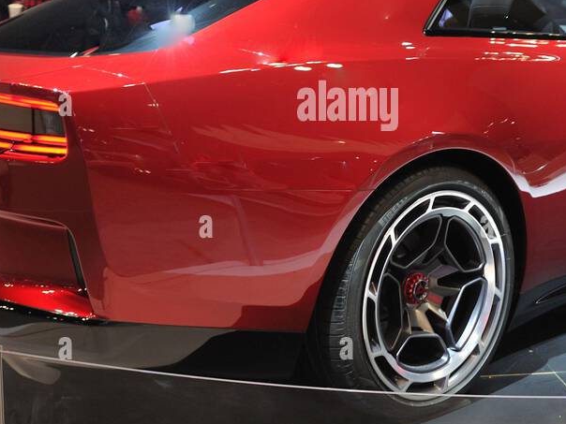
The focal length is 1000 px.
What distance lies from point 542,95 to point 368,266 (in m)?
0.65

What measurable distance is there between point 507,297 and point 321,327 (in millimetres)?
531

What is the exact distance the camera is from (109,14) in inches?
92.2

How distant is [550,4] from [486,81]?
1.48 ft

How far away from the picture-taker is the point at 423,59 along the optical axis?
219 centimetres

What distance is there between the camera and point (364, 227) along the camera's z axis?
6.89 ft

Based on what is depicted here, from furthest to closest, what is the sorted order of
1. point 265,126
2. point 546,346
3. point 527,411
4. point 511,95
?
1. point 546,346
2. point 511,95
3. point 265,126
4. point 527,411

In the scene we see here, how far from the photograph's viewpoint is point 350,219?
6.78 feet

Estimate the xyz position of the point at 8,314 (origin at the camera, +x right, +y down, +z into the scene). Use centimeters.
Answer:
(-52, 19, 195)

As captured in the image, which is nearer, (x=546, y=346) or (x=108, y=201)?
(x=108, y=201)

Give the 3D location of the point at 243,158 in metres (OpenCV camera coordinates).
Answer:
(-0.08, -0.10, 1.93)

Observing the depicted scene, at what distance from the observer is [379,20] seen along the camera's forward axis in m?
2.20

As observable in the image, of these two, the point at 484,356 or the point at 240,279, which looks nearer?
the point at 240,279

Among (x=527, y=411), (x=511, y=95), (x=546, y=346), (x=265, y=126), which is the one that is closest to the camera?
(x=527, y=411)

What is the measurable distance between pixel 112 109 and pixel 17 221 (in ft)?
0.97

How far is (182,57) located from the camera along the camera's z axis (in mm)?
1934

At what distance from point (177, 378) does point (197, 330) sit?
13.0 inches

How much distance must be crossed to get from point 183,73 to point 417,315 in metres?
0.80

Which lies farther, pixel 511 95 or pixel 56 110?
pixel 511 95

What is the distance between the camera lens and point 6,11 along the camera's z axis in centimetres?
621

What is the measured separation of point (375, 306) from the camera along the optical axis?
2.16m

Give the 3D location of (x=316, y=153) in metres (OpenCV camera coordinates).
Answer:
(0.07, -0.12, 2.00)

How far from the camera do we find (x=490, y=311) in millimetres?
2365
